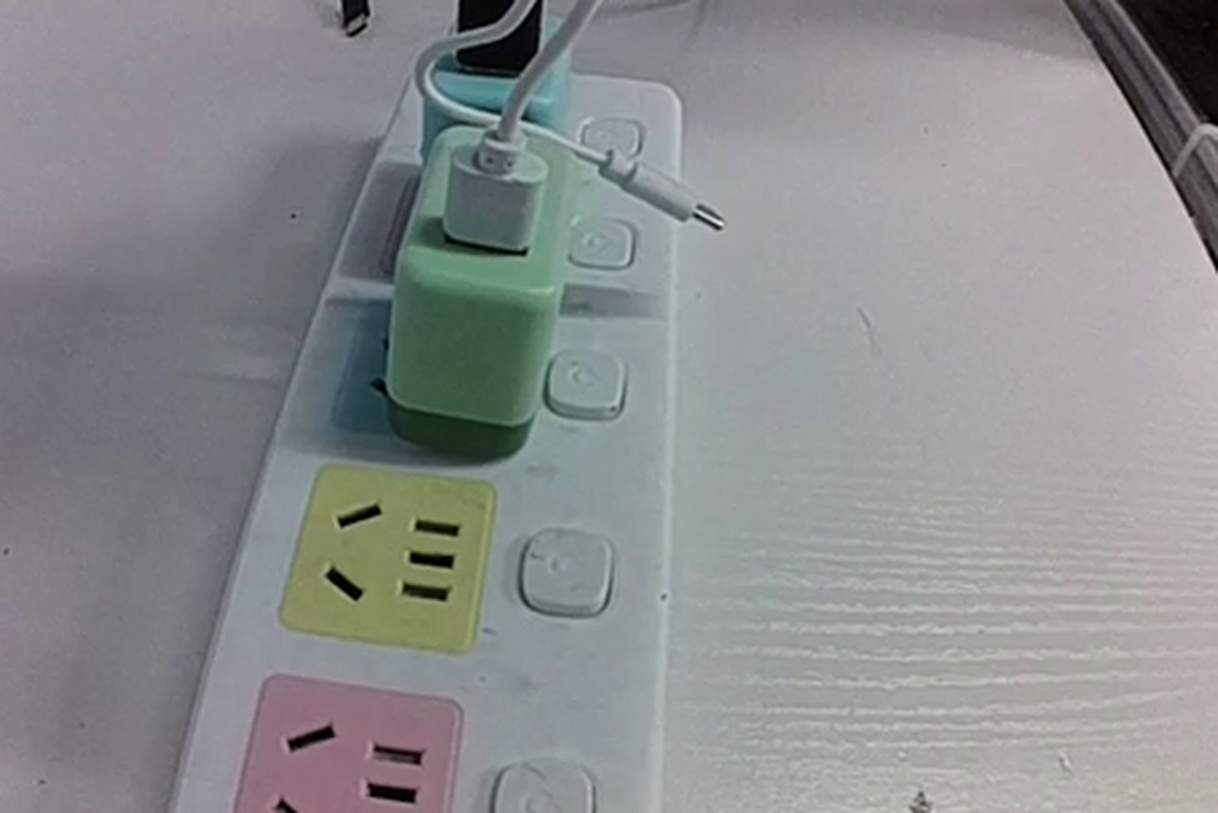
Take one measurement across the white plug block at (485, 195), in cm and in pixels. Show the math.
True span ~ 1.4 cm
Endpoints: (448, 190), (541, 204)
Span in pixels = sqrt((541 - 448)**2 + (204 - 190)**2) = 94 px
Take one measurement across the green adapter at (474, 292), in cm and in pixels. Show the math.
True span ~ 2.6 cm
Endpoints: (394, 274), (559, 312)
Span in pixels = sqrt((559 - 394)**2 + (312 - 274)**2) = 169 px
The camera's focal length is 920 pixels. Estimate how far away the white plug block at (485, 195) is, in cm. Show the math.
Distance = focal length * true span / span in pixels = 920 * 1.4 / 94 = 13.7 cm
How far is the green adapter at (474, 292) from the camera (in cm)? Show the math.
Distance = focal length * true span / span in pixels = 920 * 2.6 / 169 = 14.2 cm
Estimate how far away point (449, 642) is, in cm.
14.7
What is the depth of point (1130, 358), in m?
0.25
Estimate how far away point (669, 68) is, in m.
0.31
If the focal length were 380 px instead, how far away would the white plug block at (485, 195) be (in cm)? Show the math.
Distance = focal length * true span / span in pixels = 380 * 1.4 / 94 = 5.7 cm
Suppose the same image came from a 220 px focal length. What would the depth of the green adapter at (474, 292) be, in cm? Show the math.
Distance = focal length * true span / span in pixels = 220 * 2.6 / 169 = 3.4 cm
